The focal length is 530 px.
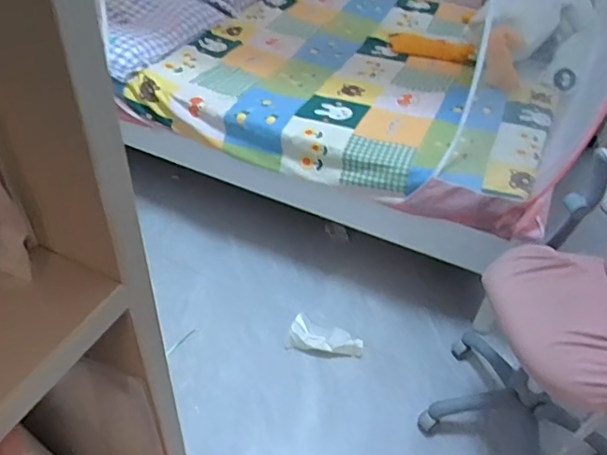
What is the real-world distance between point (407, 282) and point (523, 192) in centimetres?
66.5

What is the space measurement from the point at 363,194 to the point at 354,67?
1.460 feet

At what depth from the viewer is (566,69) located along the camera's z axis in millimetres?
1461

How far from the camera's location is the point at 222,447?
1447 mm

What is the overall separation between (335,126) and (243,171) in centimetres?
61.5

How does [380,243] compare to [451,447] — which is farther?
[380,243]

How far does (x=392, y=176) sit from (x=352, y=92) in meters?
0.338

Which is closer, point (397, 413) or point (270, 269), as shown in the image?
point (397, 413)

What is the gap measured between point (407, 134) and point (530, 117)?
0.504 m

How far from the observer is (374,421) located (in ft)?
5.394

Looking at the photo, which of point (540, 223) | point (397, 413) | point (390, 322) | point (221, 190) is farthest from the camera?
point (221, 190)

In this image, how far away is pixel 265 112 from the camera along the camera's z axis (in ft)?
5.530

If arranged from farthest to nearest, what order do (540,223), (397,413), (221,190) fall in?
(221,190), (397,413), (540,223)

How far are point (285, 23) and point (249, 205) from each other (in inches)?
29.32

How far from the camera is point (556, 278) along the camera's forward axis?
1.429 metres

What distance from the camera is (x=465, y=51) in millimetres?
1667

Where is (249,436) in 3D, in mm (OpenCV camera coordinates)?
(-159, 618, 1550)

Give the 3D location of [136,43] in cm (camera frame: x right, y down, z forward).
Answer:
(-59.0, -64.9, 185.2)

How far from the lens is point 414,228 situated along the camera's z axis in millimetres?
1827

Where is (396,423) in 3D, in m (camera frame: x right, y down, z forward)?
(0.291, 0.612, 1.639)

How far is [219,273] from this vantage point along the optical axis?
1951 millimetres

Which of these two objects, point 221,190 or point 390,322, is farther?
point 221,190

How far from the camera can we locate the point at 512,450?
1.559 m
